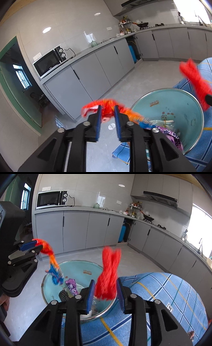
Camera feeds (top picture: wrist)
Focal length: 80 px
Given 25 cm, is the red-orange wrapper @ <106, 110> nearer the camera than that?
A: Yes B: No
A
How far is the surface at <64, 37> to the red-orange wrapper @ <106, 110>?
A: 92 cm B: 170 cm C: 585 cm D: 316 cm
B
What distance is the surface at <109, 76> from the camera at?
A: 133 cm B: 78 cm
A
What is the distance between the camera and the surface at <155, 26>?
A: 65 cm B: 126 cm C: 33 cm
B
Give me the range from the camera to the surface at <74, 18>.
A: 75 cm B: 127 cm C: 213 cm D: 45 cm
B
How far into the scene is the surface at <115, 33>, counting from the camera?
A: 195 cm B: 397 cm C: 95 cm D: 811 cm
A
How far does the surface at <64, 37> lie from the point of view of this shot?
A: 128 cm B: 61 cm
A
